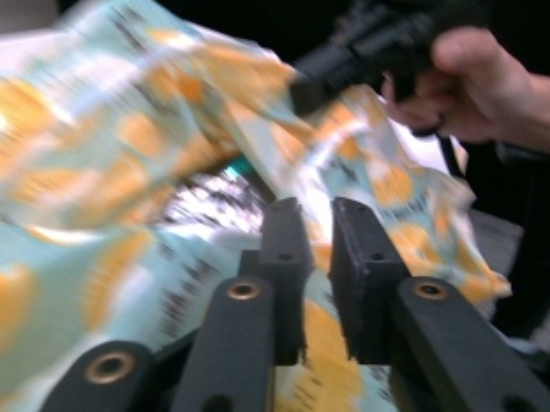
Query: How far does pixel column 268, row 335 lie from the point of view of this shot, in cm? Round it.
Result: 6cm.
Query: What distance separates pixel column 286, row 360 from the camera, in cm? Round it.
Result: 8cm.
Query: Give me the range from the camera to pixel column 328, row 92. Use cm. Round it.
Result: 21cm.
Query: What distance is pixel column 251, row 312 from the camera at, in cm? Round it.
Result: 6cm.
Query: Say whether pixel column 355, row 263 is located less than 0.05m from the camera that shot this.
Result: No.
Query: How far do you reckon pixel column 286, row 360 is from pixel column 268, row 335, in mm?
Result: 21mm.
